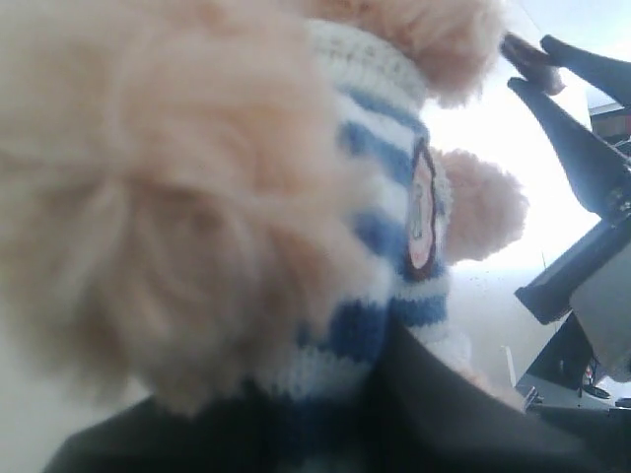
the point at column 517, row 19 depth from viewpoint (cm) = 115.6
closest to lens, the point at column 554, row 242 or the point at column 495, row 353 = point at column 495, row 353
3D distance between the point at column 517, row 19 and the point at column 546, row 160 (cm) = 35.0
